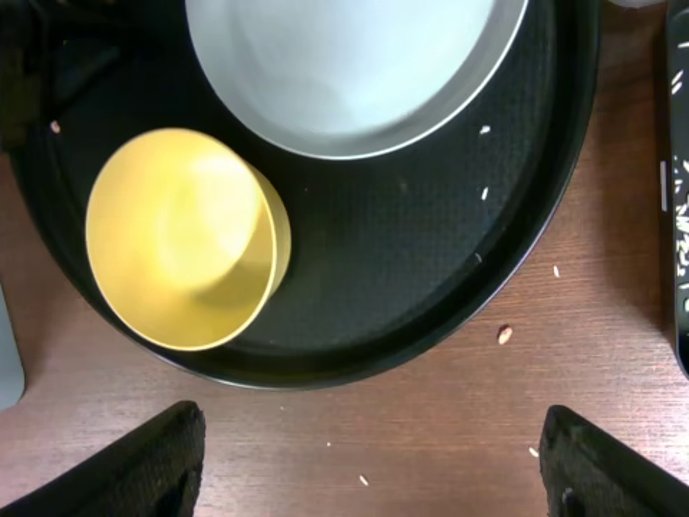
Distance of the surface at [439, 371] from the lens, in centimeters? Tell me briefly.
Relative to the camera, the surface at [439, 371] sits at a depth of 27 cm.
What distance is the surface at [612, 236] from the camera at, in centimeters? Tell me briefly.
Relative to the camera, the surface at [612, 236] sits at a depth of 23 cm.
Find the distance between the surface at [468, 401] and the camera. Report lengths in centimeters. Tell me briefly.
Relative to the camera, the surface at [468, 401] sits at a depth of 27 cm.
